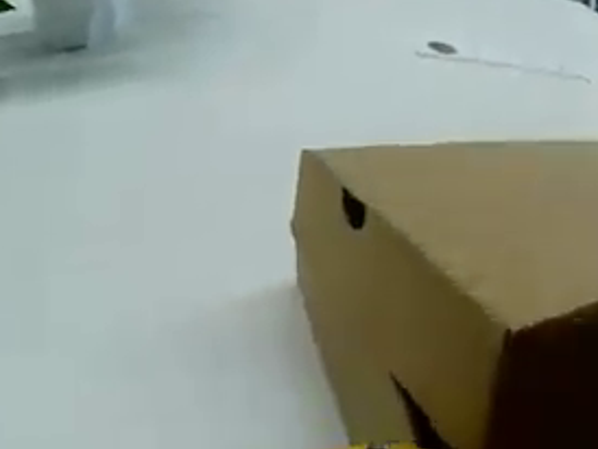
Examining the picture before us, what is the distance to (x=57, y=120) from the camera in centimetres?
39.7

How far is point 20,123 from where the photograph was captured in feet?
1.297

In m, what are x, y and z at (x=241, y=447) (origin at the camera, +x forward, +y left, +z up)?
(0.198, 0.031, -0.104)

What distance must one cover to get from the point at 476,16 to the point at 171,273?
2.368 feet

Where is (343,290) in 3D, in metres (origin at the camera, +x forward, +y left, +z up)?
(0.173, -0.017, -0.025)

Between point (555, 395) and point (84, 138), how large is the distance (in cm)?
39.7

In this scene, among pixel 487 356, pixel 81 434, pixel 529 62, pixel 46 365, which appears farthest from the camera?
pixel 529 62

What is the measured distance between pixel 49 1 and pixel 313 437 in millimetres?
559

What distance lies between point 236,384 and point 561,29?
921 millimetres

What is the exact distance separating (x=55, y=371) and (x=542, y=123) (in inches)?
19.57

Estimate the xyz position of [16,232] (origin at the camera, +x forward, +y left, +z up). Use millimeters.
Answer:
(291, 208, -3)

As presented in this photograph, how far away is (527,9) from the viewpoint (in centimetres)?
83.6

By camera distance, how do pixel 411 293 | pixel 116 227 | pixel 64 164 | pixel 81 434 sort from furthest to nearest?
pixel 64 164
pixel 116 227
pixel 81 434
pixel 411 293

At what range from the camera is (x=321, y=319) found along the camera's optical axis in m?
0.215

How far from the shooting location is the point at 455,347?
3.90 inches

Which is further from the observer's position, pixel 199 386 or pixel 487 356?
pixel 199 386

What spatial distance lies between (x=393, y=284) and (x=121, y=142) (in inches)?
12.34

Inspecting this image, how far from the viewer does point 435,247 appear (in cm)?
11.4

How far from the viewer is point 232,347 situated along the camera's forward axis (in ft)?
0.783

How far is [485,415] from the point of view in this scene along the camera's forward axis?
8.9cm

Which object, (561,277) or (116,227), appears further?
(116,227)

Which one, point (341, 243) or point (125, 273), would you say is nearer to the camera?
point (341, 243)

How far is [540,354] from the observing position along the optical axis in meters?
0.085
